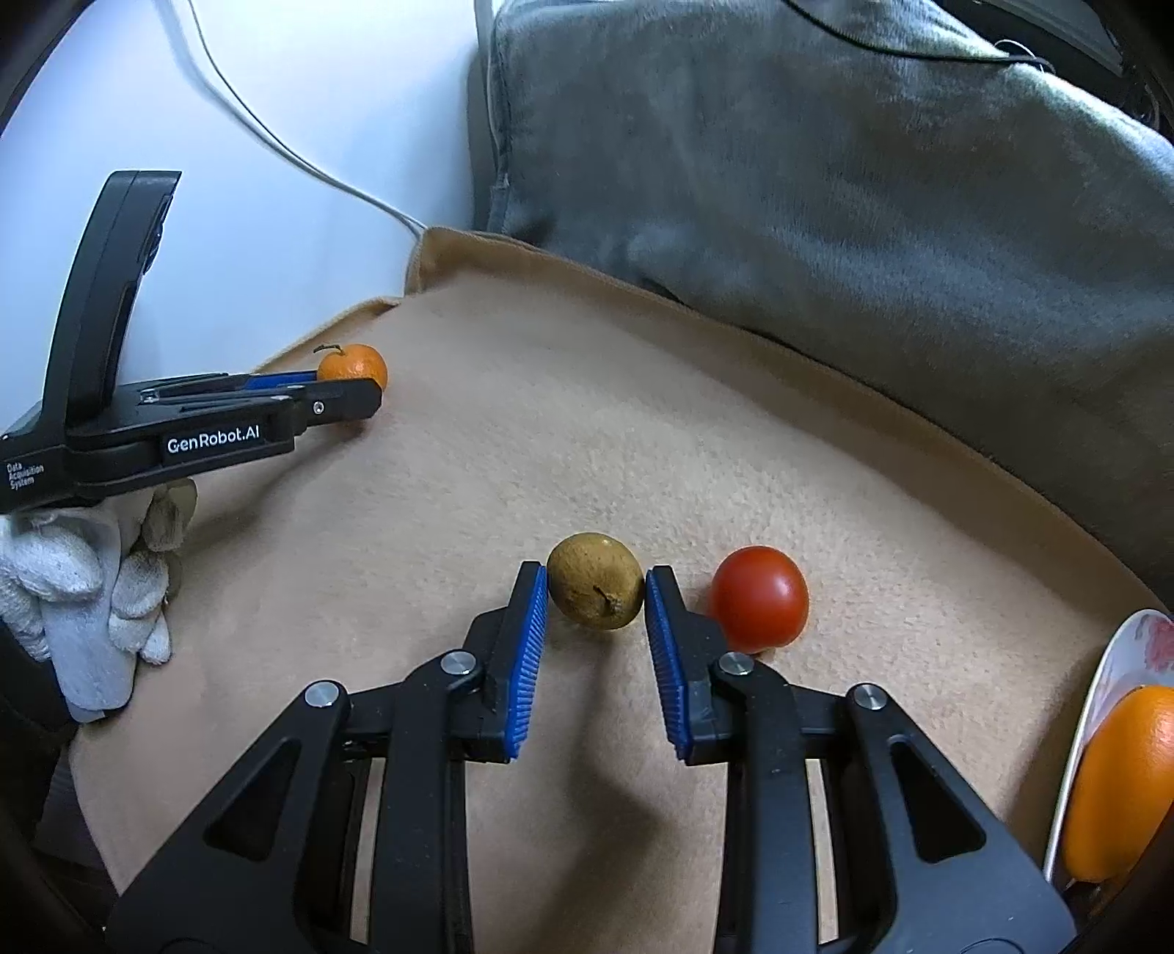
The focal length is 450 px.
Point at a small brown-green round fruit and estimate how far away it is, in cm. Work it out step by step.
Position in the image: (595, 580)
Edges: (595, 533), (595, 630)
Size in pixels = 630 - 533 = 97 px
Actual size: about 2.7 cm
Depth = focal length * actual size / size in pixels = 450 * 2.7 / 97 = 12.5 cm
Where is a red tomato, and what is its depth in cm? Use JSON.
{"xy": [760, 599], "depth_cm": 11.7}
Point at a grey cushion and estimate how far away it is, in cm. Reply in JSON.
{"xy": [844, 184], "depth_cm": 12.8}
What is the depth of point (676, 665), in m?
0.081
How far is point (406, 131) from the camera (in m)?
0.221
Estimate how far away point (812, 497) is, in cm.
16.2
